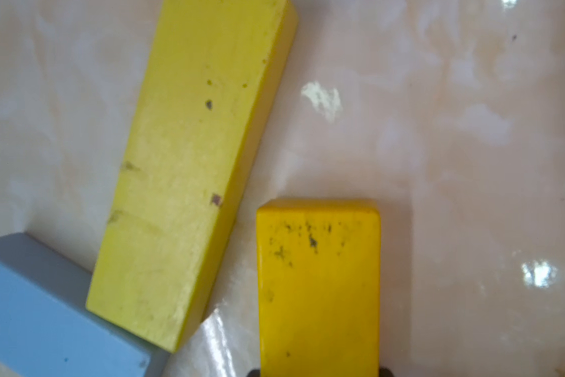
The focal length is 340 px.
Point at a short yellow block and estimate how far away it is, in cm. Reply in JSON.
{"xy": [318, 239], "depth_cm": 8.1}
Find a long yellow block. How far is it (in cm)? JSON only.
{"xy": [228, 20], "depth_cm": 8.1}
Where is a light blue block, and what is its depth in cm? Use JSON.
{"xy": [21, 314], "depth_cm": 10.0}
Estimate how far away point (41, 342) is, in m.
0.10
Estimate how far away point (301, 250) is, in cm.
8.2
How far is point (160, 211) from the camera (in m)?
0.09
